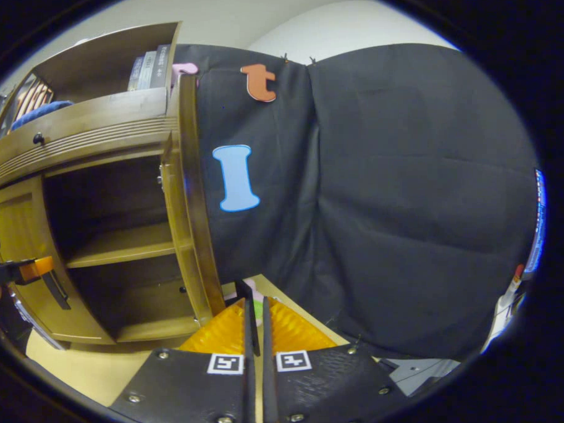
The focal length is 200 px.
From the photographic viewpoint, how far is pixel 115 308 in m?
0.375

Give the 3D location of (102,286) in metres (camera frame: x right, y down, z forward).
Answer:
(-0.645, 0.315, 0.448)

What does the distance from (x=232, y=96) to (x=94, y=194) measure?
681 millimetres

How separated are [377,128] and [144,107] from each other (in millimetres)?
766

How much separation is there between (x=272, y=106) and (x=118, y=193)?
2.430 feet

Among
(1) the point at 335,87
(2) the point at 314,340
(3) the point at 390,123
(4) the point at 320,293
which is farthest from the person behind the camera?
(4) the point at 320,293

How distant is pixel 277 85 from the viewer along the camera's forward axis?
0.779 metres

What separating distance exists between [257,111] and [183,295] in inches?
33.85

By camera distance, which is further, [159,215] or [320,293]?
[320,293]

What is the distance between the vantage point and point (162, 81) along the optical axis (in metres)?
0.311

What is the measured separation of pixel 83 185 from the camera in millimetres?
365

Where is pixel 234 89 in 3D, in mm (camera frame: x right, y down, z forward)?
(-174, -598, 676)

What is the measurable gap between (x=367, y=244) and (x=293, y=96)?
84.7 cm

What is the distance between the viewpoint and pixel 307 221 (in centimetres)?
94.9

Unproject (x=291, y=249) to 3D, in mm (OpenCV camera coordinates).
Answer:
(51, 208, 932)

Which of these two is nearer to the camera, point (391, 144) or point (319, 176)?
point (391, 144)

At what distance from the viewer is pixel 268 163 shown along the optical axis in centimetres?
79.7

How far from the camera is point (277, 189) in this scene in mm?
833

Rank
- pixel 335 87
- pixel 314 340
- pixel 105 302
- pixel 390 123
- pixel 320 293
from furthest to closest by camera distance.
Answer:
pixel 320 293 > pixel 335 87 > pixel 390 123 > pixel 105 302 > pixel 314 340

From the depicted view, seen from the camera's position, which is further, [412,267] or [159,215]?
[412,267]

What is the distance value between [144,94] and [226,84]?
55.6 cm

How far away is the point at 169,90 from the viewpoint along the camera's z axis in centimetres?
26.5

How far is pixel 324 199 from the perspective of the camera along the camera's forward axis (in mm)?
929
